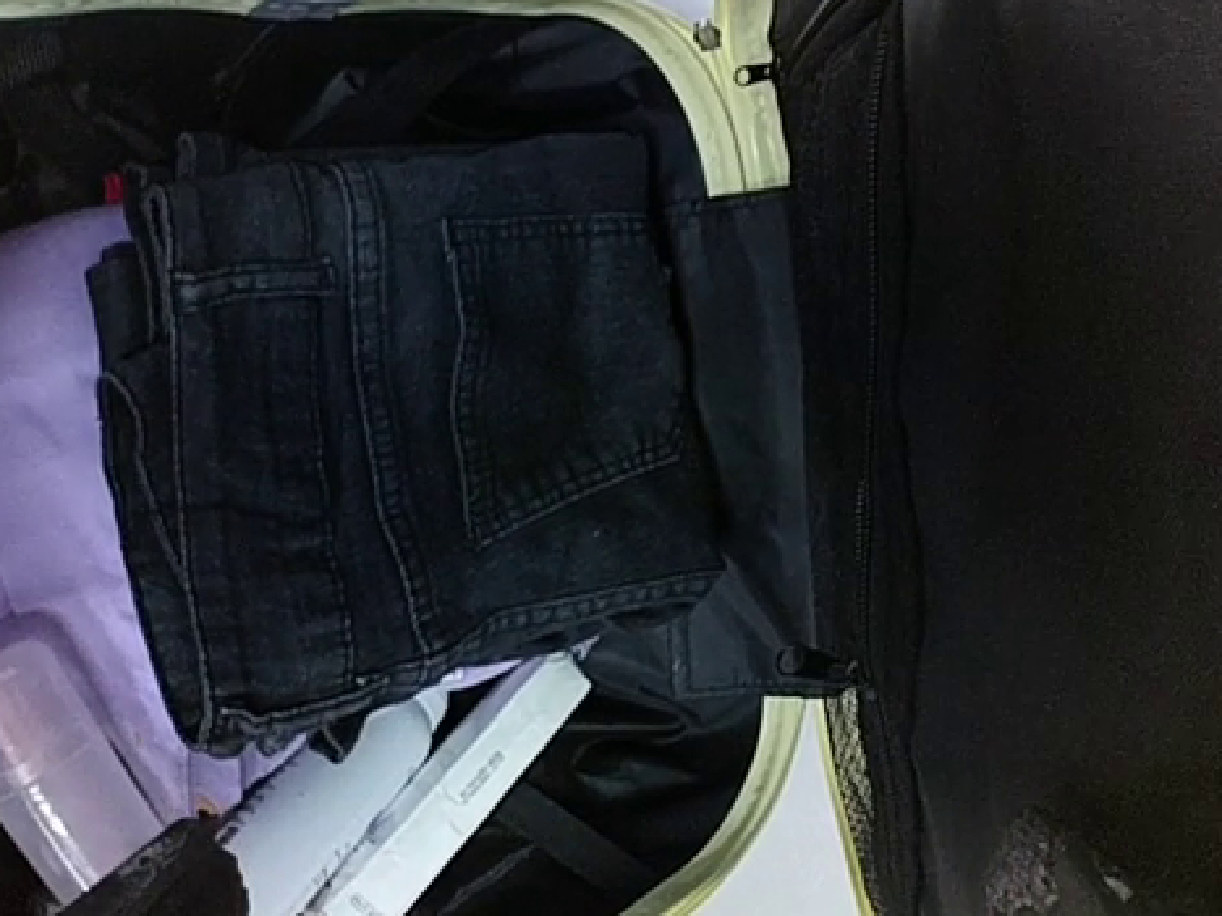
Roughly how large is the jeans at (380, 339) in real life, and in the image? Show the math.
True size ≈ 18.7 cm
Edge pixels: (345, 153), (445, 672)
Apparent size = √((445 - 345)² + (672 - 153)²) = 529 px
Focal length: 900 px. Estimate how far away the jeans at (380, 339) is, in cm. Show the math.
Depth = focal length · true size / apparent size = 900 · 18.7 / 529 = 31.8 cm
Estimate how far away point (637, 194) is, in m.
0.37
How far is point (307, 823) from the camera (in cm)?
30.5
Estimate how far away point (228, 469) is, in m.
0.26
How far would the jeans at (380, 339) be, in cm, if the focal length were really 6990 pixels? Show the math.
Depth = focal length · true size / apparent size = 6990 · 18.7 / 529 = 247.1 cm
